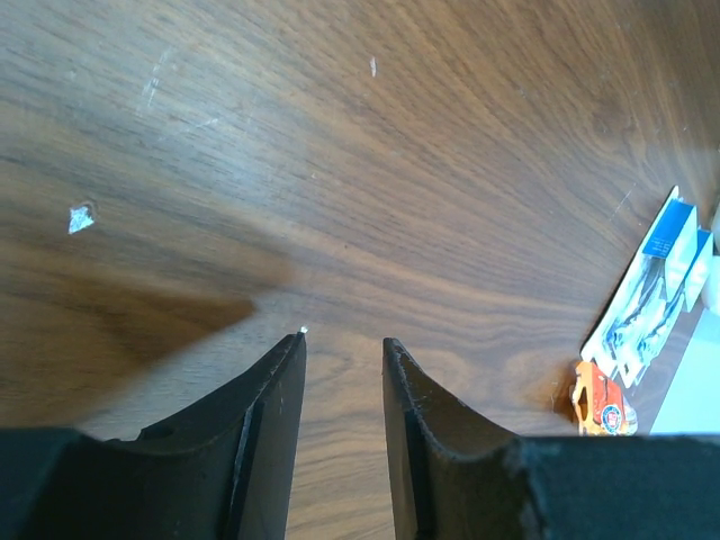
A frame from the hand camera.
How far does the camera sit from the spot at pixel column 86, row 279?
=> 12.0 centimeters
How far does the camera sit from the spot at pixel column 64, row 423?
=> 12.7 centimeters
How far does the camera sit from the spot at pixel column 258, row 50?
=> 13.2 centimeters
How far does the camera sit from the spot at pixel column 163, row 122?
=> 12.1 centimeters
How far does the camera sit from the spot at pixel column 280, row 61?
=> 13.8 centimeters
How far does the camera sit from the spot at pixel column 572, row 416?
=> 43.1 centimeters
